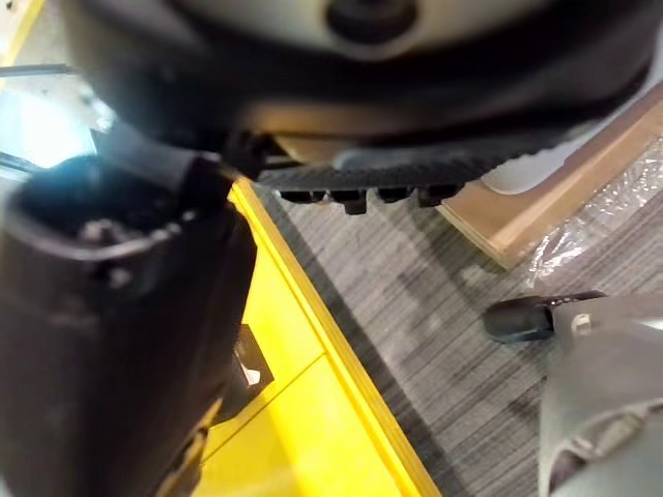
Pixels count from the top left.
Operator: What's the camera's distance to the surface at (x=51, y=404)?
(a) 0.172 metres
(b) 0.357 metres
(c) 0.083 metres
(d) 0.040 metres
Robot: c
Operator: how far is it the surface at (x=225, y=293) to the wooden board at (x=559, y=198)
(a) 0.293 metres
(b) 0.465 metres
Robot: b
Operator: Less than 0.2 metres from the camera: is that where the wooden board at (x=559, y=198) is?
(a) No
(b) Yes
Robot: a
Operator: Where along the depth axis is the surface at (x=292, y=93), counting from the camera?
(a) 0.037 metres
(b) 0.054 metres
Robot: b
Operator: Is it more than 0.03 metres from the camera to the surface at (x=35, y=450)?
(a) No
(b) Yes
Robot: b
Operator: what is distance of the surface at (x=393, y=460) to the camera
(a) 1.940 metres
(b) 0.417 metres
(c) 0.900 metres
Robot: b
